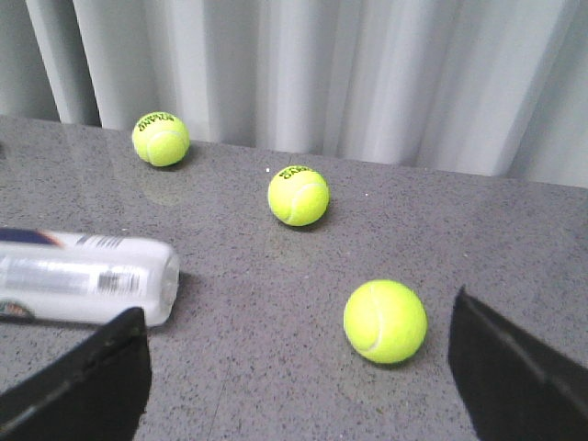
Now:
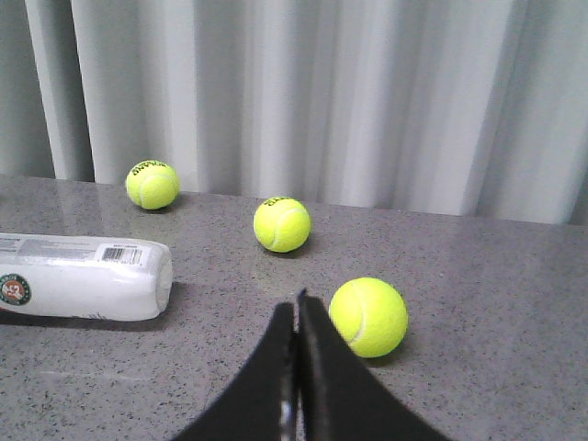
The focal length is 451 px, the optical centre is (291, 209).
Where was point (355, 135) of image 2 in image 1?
[383, 86]
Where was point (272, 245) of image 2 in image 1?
[287, 220]
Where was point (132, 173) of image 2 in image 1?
[138, 128]
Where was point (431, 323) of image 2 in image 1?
[450, 318]
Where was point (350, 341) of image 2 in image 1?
[364, 351]
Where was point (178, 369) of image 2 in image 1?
[190, 369]
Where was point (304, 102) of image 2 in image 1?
[328, 47]
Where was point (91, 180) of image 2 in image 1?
[97, 124]
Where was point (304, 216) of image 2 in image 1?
[322, 190]
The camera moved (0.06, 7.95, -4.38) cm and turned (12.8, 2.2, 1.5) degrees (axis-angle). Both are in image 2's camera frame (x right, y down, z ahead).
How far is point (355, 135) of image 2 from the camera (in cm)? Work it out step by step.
In image 1: (383, 86)
Lens distortion: small
Corrected for the turn = (383, 86) rotated by (-12.8, -2.2, -1.5) degrees = (360, 188)
Disparity in y = 188 - 135 = 53 px
Pixels from centre = 188 - 209 = -21 px
Depth = (focal length * move down - pixels from centre * move ahead) / disparity = (451 * 7.95 - (-21) * (-4.38)) / 53 = (3585.45 - 91.98) / 53 = 3493.47 / 53 = 65.9 cm
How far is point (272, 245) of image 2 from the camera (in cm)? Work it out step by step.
In image 1: (287, 220)
Lens distortion: small
Corrected for the turn = (287, 220) rotated by (-12.8, -2.2, -1.5) degrees = (271, 324)
Disparity in y = 324 - 245 = 79 px
Pixels from centre = 324 - 209 = 115 px
Depth = (focal length * move down - pixels from centre * move ahead) / disparity = (451 * 7.95 - 115 * (-4.38)) / 79 = (3585.45 - (-503.7)) / 79 = 4089.15 / 79 = 51.8 cm
